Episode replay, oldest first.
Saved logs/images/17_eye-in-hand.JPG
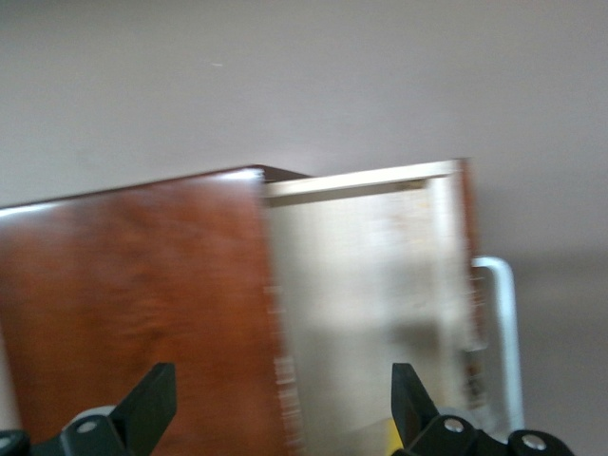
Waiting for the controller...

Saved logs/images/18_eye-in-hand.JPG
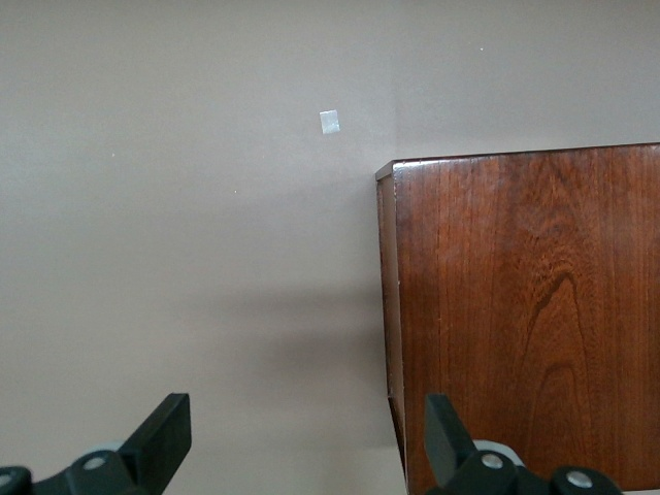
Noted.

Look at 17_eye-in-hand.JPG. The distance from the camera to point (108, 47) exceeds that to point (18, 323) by 0.18 m.
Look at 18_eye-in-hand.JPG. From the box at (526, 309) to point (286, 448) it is 0.44 m.
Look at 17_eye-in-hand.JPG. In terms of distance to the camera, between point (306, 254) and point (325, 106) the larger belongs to point (325, 106).
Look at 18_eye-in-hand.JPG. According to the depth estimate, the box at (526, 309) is 0.37 m from the camera.
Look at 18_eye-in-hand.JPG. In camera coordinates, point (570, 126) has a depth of 0.55 m.
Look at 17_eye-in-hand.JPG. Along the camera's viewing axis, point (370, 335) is 0.34 m out.
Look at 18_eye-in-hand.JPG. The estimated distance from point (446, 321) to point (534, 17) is 0.44 m.
